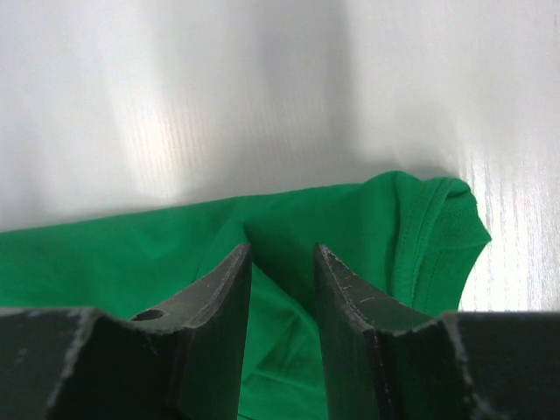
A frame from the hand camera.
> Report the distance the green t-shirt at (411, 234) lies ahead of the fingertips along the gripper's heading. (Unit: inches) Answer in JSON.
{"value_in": 0.3}
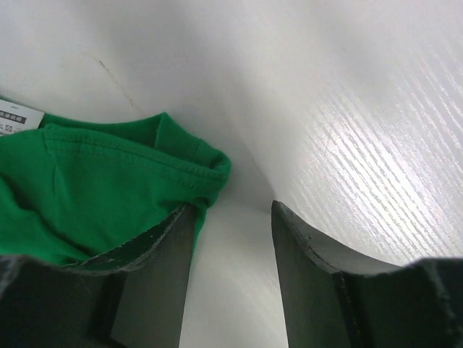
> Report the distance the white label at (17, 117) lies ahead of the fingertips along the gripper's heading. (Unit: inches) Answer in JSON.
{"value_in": 1.6}
